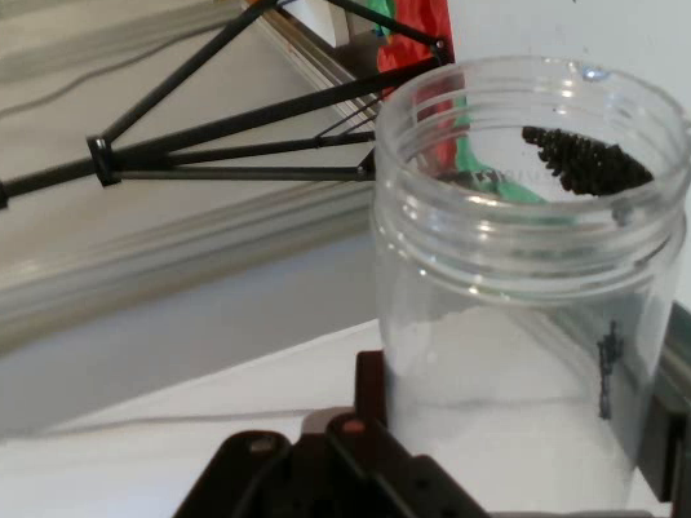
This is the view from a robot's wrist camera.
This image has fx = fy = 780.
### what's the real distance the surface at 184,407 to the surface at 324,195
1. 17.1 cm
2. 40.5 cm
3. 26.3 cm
2

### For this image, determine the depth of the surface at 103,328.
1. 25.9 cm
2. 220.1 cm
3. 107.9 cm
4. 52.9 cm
3

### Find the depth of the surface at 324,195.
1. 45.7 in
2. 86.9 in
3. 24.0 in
1

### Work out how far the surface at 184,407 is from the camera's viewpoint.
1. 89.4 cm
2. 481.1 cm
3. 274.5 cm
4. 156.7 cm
1

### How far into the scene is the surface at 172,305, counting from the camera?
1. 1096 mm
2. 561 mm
1

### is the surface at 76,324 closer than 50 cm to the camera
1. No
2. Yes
1

